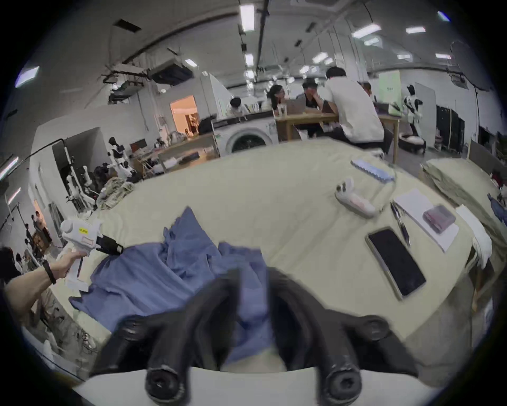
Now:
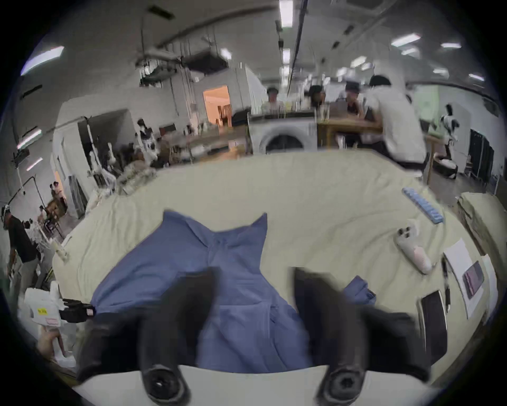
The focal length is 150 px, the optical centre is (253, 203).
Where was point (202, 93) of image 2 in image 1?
[169, 105]
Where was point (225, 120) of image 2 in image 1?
[193, 129]
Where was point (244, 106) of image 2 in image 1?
[211, 113]
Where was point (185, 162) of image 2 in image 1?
[158, 174]
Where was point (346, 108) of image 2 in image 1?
[304, 103]
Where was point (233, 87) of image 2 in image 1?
[198, 95]
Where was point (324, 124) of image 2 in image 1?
[282, 120]
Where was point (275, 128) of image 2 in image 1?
[237, 130]
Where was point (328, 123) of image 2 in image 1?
[286, 119]
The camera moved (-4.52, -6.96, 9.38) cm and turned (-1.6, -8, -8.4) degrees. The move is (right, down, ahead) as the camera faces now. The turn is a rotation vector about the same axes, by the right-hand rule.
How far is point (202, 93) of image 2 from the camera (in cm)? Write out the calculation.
Match in image 1: (169, 105)
Lens distortion: too large to triangulate
Estimated depth ≈ 504.5 cm
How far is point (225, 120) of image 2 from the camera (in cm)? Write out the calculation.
Match in image 1: (193, 129)
Lens distortion: too large to triangulate
Estimated depth ≈ 572.0 cm
